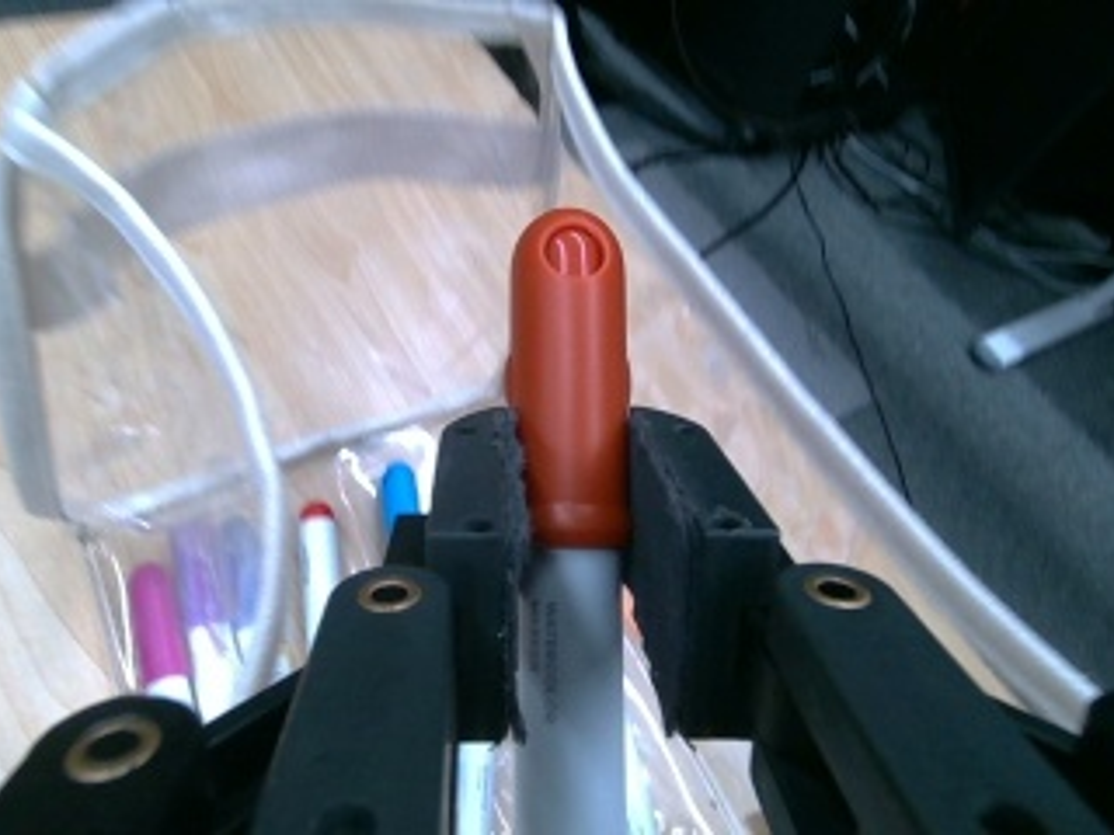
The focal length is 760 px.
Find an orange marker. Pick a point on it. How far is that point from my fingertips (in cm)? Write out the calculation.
Where the fingertips would meet: at (566, 476), depth ~ 11.2 cm
Orange marker: at (565, 384), depth ~ 10.9 cm
Forward = object depth - fingertip depth = 10.9 - 11.2 = -0.3 cm
Right of the fingertips ~ 0.0 cm
Down from the fingertips ~ -1.3 cm
Total distance = sqrt(forward**2 + right**2 + down**2) = sqrt((-0.3)**2 + 0.0**2 + (-1.3)**2) = 1.3 cm
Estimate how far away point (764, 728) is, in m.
0.075
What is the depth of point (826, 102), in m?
1.645
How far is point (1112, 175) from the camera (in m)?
1.647
